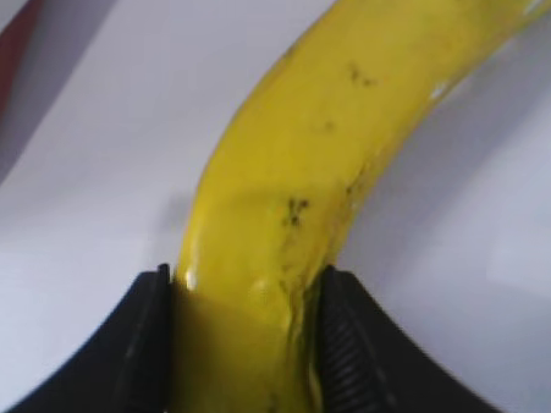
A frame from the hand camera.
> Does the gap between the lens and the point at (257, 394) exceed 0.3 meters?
Nope.
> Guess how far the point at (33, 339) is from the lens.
15.6 centimeters.
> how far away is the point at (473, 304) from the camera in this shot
15.5 centimeters.
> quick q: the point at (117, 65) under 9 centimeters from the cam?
Nope.
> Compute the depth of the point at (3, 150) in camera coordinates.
16.4 centimeters.
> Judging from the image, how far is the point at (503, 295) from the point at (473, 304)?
0.8 centimeters.
